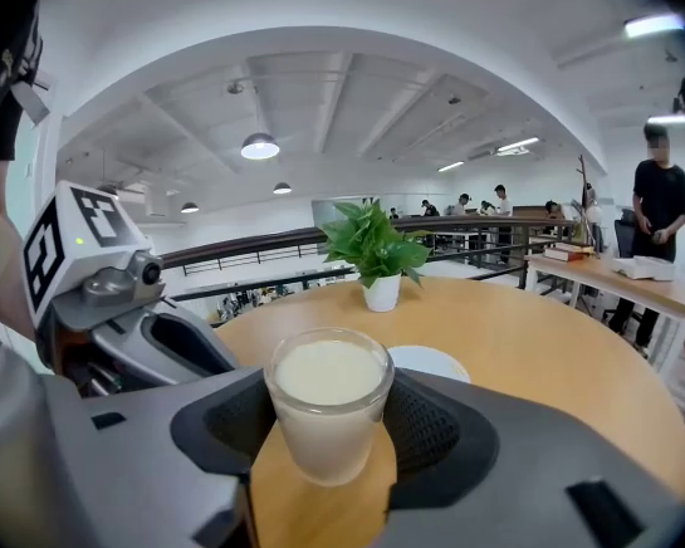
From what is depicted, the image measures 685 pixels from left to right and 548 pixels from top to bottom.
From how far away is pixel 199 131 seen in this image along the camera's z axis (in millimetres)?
2655

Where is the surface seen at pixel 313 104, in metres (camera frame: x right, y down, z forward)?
(-0.511, -3.164, 2.860)

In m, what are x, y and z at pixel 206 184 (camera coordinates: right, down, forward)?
(-3.917, -2.655, 4.519)

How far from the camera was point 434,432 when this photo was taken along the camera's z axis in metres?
0.050

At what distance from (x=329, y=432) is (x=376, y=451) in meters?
0.157

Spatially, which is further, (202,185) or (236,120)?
(202,185)

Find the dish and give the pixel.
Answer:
(431, 365)

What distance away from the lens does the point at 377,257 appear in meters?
0.427

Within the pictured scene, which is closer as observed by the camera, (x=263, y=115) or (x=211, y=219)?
(x=263, y=115)

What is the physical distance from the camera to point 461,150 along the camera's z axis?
4.568m

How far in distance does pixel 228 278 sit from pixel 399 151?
21.602 ft

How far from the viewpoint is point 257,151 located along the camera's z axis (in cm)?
210.1

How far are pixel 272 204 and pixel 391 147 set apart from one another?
12.526 ft

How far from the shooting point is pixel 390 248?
455 millimetres

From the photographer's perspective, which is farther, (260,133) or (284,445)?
(260,133)

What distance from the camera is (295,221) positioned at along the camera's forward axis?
214.87 inches

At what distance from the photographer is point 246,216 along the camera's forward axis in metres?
5.144

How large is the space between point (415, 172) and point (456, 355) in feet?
21.785
